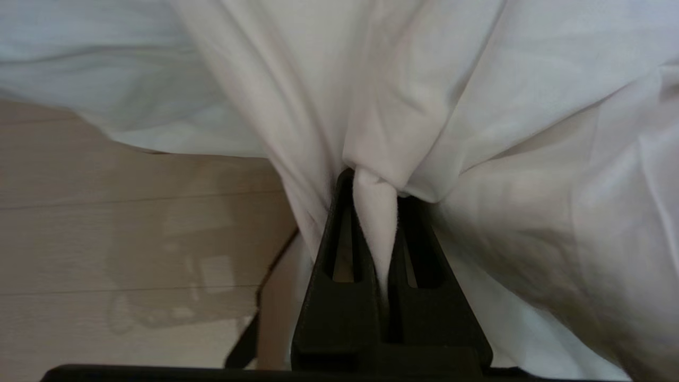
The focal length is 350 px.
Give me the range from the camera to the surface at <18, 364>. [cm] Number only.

75.9

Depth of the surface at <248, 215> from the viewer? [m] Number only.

0.711

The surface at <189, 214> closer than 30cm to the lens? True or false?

false

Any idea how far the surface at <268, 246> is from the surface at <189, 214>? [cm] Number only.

17.9

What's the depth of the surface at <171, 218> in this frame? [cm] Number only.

72.2

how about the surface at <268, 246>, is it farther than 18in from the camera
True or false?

true

